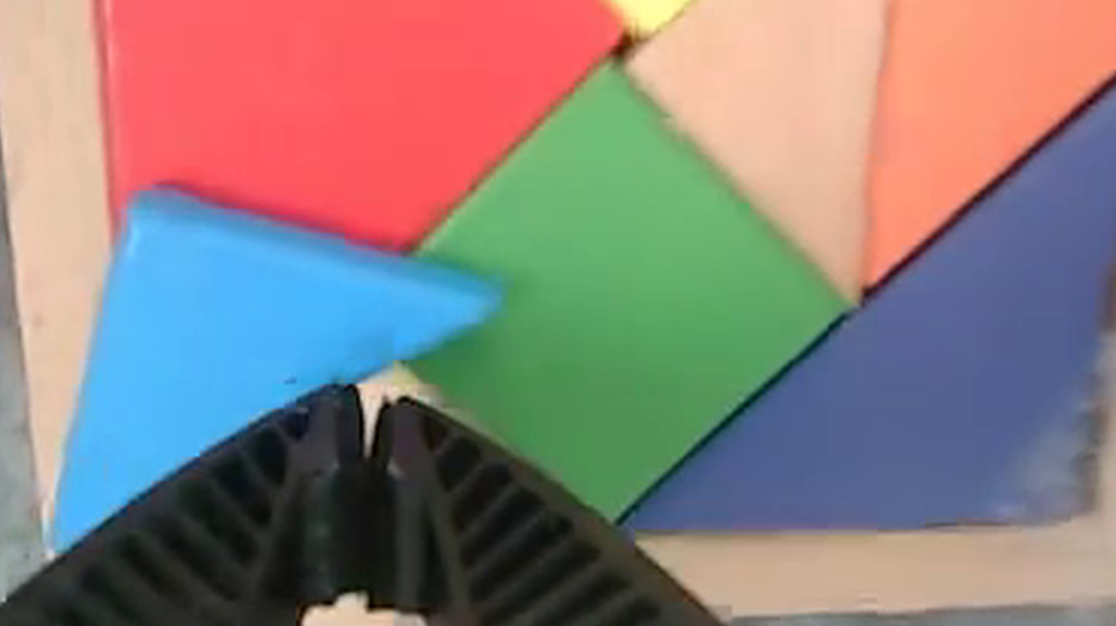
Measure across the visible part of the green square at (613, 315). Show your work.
Real size ~ 3.6 cm
Edges: (484, 182), (718, 423)
Size in pixels = sqrt((718 - 484)**2 + (423 - 182)**2) = 336 px
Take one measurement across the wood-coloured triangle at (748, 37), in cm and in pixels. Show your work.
Real size ~ 2.2 cm
Edges: (664, 28), (880, 51)
Size in pixels = sqrt((880 - 664)**2 + (51 - 28)**2) = 217 px
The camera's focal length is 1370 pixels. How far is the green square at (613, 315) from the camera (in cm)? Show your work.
Depth = focal length * real size / size in pixels = 1370 * 3.6 / 336 = 14.7 cm
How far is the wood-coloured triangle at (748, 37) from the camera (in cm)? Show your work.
Depth = focal length * real size / size in pixels = 1370 * 2.2 / 217 = 13.9 cm
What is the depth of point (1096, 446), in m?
0.151
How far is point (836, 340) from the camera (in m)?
0.145
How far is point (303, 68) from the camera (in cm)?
13.3
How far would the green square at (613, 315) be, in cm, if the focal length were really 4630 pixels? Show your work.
Depth = focal length * real size / size in pixels = 4630 * 3.6 / 336 = 49.6 cm
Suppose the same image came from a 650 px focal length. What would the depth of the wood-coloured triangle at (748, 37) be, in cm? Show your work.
Depth = focal length * real size / size in pixels = 650 * 2.2 / 217 = 6.6 cm
